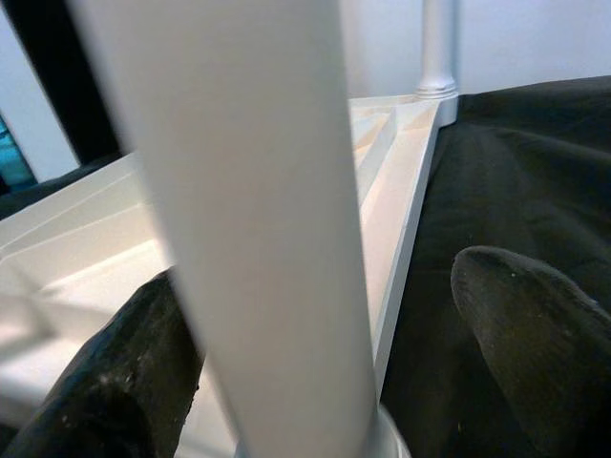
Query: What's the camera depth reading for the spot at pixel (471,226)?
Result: 10.8 inches
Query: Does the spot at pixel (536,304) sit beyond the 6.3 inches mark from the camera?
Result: no
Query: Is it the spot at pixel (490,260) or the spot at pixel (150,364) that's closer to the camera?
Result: the spot at pixel (150,364)
